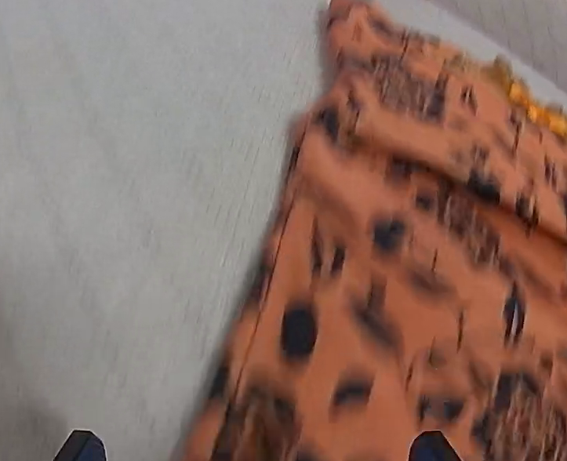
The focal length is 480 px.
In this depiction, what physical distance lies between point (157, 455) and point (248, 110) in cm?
16.9

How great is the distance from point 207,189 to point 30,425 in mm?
116

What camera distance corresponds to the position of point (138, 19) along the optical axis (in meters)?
0.250

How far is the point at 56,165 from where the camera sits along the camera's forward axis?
0.571 ft

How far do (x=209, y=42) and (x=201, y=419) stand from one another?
20.7cm

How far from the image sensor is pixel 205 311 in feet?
0.560

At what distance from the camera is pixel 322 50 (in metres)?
0.313

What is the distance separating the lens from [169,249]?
0.178 m

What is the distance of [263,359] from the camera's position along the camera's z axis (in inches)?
6.34

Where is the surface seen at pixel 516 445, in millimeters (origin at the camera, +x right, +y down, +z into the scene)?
(106, 91, 181)

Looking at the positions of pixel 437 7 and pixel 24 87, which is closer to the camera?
pixel 24 87

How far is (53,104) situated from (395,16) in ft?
1.190

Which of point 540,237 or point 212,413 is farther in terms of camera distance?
point 540,237

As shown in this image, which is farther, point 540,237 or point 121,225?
point 540,237

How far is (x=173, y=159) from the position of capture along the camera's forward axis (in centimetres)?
20.1

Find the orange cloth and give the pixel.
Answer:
(476, 368)

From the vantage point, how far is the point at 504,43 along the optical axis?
22.44 inches

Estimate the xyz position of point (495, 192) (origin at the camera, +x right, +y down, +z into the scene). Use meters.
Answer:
(0.125, -0.026, 0.265)
